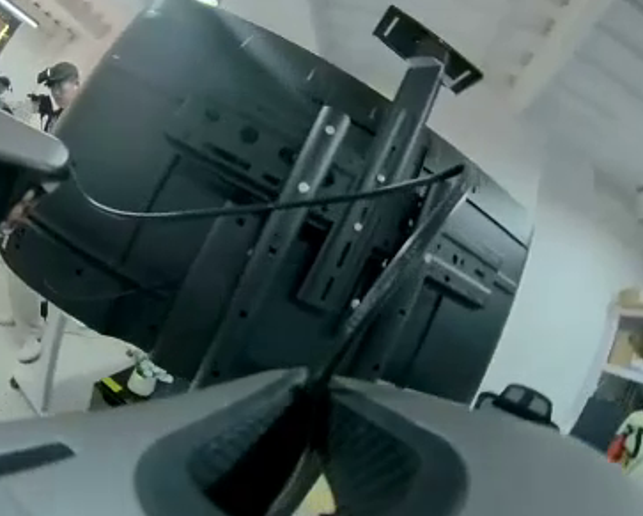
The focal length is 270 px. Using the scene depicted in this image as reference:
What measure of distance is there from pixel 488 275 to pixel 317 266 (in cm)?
37.0

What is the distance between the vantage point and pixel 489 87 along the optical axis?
5.231 feet

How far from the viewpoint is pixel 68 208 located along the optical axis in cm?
36.5

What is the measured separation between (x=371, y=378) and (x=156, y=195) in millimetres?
465

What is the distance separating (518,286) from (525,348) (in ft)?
4.36

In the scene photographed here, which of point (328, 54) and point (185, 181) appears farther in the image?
point (328, 54)

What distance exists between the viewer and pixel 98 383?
2.682 ft

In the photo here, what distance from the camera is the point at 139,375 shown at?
91.4 centimetres

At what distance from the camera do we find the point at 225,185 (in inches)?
17.27

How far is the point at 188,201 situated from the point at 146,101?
21.7cm

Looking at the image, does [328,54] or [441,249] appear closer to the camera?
[441,249]

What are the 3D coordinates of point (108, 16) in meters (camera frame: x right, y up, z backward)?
(-2.740, 3.040, -2.027)

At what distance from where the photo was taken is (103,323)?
375mm

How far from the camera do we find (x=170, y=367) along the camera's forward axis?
1.353 ft

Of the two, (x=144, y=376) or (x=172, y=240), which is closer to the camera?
(x=172, y=240)

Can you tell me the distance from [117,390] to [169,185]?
0.95 metres

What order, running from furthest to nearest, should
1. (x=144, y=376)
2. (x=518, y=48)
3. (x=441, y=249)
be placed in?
(x=518, y=48) → (x=144, y=376) → (x=441, y=249)

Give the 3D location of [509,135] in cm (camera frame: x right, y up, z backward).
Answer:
(149.1, 92.5, -173.3)

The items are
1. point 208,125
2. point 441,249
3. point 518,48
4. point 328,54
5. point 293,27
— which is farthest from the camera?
point 328,54

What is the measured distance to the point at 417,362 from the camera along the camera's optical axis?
1.874 ft

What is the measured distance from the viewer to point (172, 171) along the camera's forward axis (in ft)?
1.37

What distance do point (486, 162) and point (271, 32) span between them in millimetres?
1834

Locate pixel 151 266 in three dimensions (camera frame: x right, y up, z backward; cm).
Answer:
(-29.3, -2.0, -41.5)
